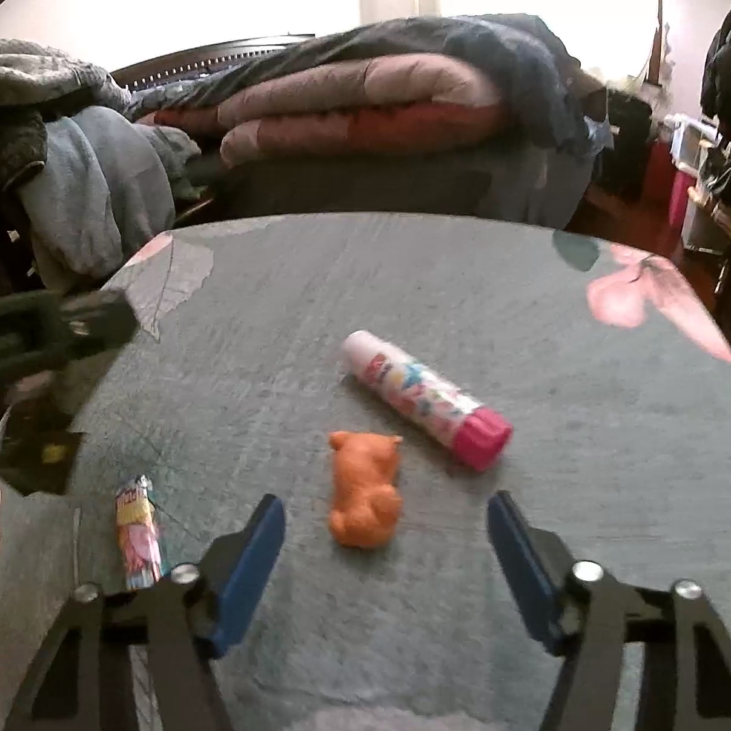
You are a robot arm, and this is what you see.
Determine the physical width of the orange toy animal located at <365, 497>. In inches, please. 0.9
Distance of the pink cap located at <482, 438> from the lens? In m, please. 0.134
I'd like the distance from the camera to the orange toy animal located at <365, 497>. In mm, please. 122
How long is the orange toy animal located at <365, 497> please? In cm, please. 4.2
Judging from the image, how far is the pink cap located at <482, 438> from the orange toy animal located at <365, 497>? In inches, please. 1.9
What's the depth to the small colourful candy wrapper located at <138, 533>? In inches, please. 4.8
